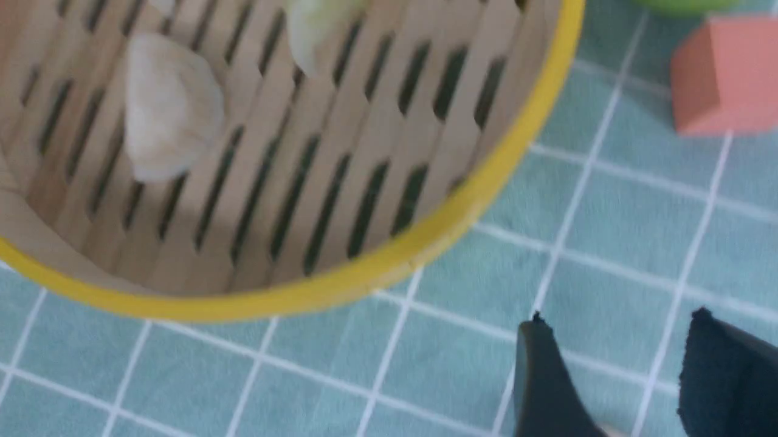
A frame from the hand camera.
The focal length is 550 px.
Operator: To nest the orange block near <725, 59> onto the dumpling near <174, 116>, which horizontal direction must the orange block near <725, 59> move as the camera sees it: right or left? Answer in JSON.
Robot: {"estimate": "left"}
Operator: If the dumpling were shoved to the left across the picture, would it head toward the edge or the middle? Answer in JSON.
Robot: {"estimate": "the edge"}
